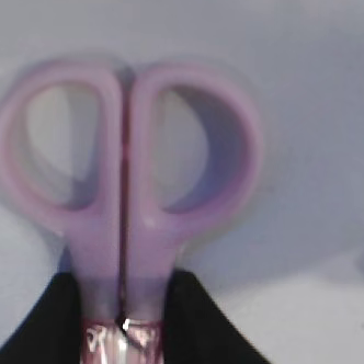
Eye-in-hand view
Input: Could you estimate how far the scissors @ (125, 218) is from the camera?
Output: 4.3 in from the camera.
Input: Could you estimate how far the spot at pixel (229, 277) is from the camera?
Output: 4.7 in from the camera.
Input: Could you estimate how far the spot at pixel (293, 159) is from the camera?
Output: 4.4 in from the camera.
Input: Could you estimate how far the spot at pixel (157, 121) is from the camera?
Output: 4.2 in from the camera.
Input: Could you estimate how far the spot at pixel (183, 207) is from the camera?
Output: 4.4 in from the camera.
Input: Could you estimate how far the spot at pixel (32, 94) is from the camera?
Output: 4.0 in from the camera.
